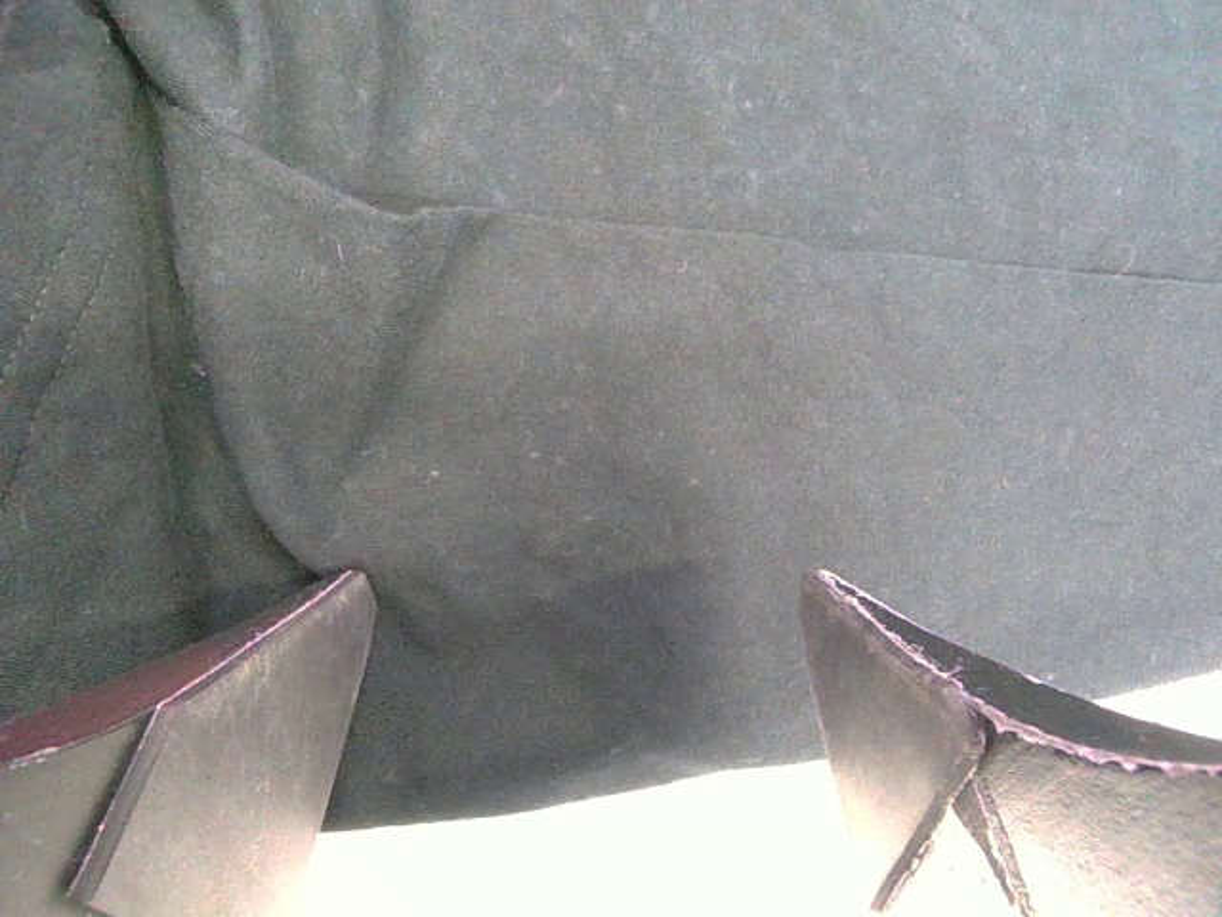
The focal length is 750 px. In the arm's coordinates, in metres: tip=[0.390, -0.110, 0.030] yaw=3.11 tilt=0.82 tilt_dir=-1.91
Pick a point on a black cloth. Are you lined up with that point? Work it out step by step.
Black cloth: pixel (579, 319)
Spot straight below the gripper: (564, 572)
Gap right in the picture ≈ 0.003 m
Gap up in the picture ≈ 0.055 m
Picture right, in the arm's axes = (cos(yaw), sin(yaw)) = (cos(3.11), sin(3.11)) = (-1.000, 0.032)
Picture up, in the arm's axes = (-sin(yaw), cos(yaw)) = (-0.032, -1.000)
Move = gap right * picture right + gap up * picture up = 0.003 * (-1.000, 0.032) + 0.055 * (-0.032, -1.000) = (-0.005, -0.055) m
Target = tip + move = (0.390, -0.110) + (-0.005, -0.055) = (0.385, -0.165) m
Length of the move = sqrt((-0.005)^2 + (-0.055)^2) = 0.055 m
Lined up (within 0.02 m)? 0.055 >= 0.02, so no
